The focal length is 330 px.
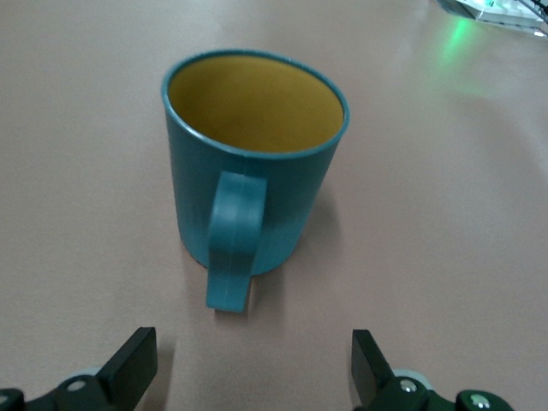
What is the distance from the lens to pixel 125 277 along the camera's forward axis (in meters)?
0.179

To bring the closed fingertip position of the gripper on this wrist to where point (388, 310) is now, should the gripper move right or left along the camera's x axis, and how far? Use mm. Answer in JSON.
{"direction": "right", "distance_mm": 76}

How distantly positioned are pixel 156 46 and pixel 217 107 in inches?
9.31

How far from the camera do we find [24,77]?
279 mm

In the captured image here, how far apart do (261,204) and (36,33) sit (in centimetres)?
35.8

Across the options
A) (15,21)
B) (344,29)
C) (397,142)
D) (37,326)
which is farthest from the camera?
(344,29)

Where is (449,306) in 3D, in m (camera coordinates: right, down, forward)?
(0.107, 0.060, 0.203)

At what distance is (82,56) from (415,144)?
0.330m

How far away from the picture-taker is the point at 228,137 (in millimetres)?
191

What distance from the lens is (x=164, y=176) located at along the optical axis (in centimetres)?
23.2

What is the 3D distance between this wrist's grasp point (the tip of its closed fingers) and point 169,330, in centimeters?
4.3

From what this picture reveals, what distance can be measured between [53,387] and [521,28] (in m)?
0.877

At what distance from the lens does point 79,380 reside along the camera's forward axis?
4.12 inches

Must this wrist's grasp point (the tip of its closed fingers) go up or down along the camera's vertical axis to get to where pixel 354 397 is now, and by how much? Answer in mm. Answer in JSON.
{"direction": "down", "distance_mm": 29}

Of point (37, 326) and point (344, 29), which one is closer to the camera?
point (37, 326)

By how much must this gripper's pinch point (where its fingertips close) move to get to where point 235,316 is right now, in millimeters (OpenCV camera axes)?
(-11, -5, 11)

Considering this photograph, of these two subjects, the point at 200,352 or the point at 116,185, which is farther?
the point at 116,185

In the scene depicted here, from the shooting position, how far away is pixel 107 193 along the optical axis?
21.4 centimetres

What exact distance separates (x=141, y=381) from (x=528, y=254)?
268 millimetres

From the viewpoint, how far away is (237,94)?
175 millimetres

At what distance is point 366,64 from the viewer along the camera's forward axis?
41.4cm

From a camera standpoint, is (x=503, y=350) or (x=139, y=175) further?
(x=139, y=175)

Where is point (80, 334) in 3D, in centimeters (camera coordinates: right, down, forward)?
(-9.4, 6.0, 15.7)

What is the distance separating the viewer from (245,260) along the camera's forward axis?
124 mm

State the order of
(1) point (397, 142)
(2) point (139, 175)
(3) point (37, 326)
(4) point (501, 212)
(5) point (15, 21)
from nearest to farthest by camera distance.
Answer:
(3) point (37, 326)
(2) point (139, 175)
(4) point (501, 212)
(1) point (397, 142)
(5) point (15, 21)

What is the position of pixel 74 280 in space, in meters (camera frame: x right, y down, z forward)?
(-0.106, 0.037, 0.173)

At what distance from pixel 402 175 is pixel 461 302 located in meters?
0.114
